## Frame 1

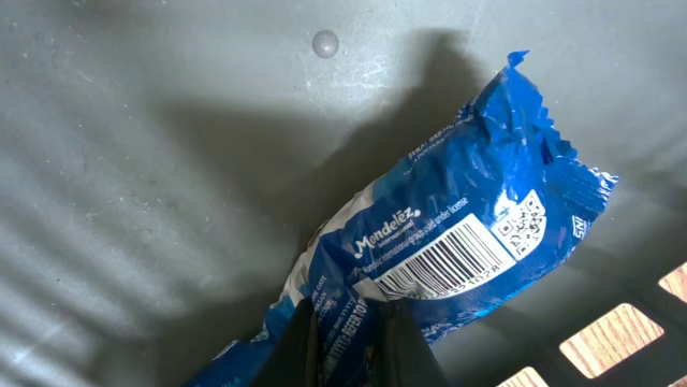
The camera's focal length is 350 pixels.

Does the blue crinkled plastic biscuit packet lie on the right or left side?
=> right
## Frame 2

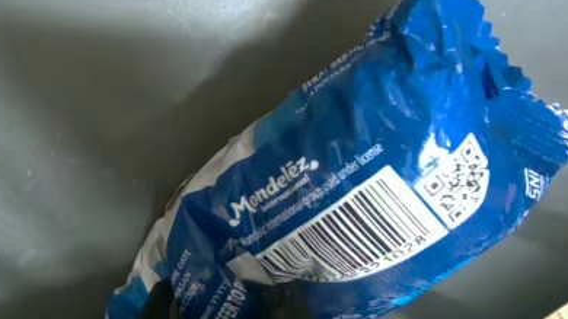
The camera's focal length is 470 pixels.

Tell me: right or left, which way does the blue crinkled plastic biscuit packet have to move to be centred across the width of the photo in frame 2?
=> left
